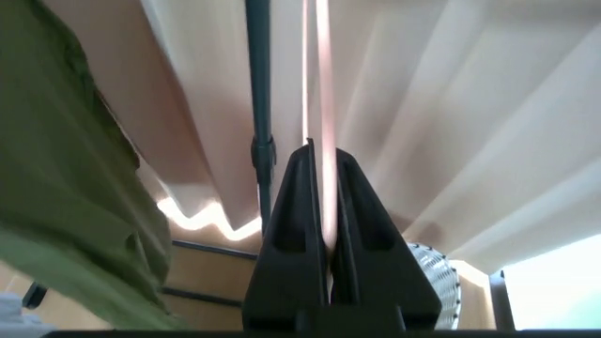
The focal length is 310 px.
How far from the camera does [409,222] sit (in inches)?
37.13

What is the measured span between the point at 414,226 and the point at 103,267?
87.7cm

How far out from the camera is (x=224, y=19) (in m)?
0.432

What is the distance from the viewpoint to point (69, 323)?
3.093ft

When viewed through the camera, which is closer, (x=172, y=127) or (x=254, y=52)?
(x=254, y=52)

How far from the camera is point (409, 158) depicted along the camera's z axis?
66.1 cm

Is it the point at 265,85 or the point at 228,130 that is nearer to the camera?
the point at 265,85

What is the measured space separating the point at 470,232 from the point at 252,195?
704 millimetres

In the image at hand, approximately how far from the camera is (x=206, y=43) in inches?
18.37

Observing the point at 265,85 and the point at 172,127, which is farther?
the point at 172,127

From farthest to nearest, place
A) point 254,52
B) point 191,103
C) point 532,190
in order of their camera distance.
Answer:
point 532,190 > point 191,103 > point 254,52

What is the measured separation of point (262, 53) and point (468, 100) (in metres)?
0.413

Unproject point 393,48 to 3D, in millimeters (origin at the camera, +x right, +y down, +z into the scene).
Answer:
(140, -178, 436)

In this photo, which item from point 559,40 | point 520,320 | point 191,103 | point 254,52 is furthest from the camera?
point 520,320

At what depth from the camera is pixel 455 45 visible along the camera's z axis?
16.58 inches

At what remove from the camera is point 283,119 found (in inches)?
23.65

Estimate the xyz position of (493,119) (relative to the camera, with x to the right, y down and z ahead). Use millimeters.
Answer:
(352, -91, 536)

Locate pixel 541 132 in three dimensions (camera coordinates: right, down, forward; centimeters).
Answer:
(45.2, -7.0, 55.0)

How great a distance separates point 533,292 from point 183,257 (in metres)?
1.157

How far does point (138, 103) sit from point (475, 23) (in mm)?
625

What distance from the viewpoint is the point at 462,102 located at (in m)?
0.511

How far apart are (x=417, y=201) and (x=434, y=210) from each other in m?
0.079

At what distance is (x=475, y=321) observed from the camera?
1054mm
